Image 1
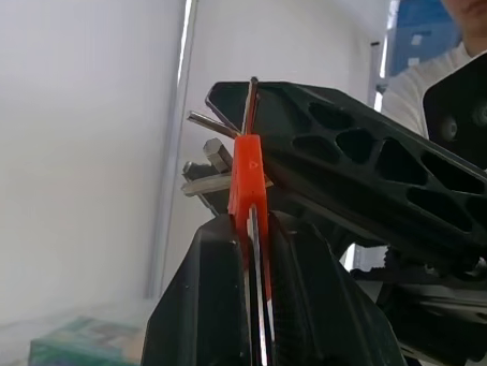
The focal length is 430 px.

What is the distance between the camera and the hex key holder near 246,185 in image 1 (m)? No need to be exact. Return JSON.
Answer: {"answer_m": 0.09}
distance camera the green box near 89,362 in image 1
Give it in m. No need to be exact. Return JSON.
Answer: {"answer_m": 0.52}
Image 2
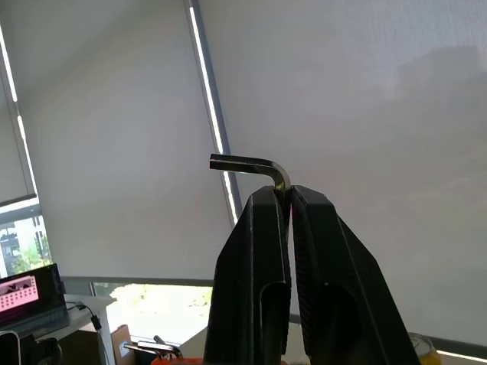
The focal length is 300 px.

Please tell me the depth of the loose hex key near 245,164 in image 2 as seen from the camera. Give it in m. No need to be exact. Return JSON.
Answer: {"answer_m": 0.10}
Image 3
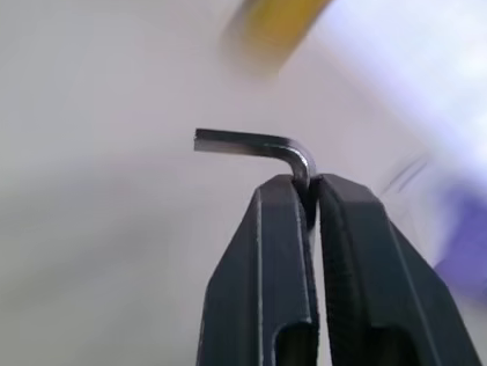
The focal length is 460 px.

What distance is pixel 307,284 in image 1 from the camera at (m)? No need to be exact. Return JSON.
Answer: {"answer_m": 0.07}
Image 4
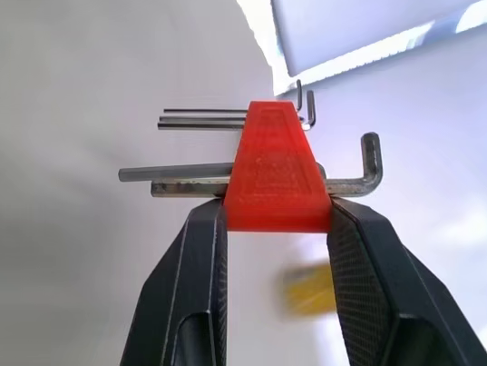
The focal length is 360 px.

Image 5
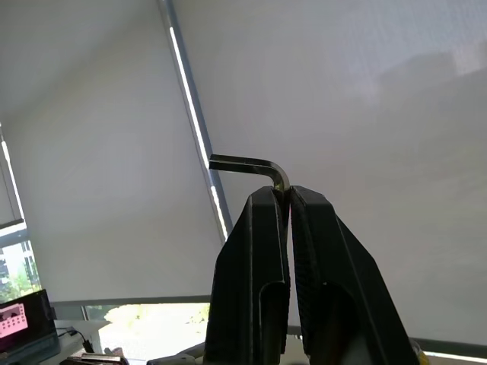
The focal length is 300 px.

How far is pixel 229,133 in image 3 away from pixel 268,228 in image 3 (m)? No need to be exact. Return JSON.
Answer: {"answer_m": 0.04}
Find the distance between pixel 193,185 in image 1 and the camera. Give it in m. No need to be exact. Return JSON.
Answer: {"answer_m": 0.11}
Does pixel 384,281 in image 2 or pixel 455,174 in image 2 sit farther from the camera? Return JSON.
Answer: {"answer": "pixel 455,174 in image 2"}
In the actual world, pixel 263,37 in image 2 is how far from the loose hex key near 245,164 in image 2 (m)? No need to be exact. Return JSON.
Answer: {"answer_m": 0.65}
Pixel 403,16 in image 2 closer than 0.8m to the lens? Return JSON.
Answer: {"answer": true}
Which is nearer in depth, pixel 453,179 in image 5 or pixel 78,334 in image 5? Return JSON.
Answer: {"answer": "pixel 453,179 in image 5"}
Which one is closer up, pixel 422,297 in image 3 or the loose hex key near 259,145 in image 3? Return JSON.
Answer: {"answer": "pixel 422,297 in image 3"}
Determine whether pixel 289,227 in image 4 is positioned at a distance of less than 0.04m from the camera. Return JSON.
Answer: {"answer": false}
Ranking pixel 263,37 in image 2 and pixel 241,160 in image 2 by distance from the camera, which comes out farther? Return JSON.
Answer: {"answer": "pixel 263,37 in image 2"}
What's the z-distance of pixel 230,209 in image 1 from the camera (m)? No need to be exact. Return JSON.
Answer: {"answer_m": 0.10}
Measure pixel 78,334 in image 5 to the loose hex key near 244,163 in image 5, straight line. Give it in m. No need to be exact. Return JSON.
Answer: {"answer_m": 1.17}
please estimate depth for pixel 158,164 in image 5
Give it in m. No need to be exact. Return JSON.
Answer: {"answer_m": 0.87}
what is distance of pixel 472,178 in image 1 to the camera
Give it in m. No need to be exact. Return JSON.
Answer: {"answer_m": 0.11}
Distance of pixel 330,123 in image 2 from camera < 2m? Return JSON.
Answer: {"answer": true}
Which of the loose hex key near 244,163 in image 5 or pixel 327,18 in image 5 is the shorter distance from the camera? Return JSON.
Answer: {"answer": "loose hex key near 244,163 in image 5"}
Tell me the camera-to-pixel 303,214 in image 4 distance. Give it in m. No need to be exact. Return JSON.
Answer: {"answer_m": 0.09}
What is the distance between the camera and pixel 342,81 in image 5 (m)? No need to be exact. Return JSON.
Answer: {"answer_m": 0.58}
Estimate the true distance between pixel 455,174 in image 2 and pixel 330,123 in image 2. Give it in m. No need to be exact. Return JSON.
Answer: {"answer_m": 0.24}
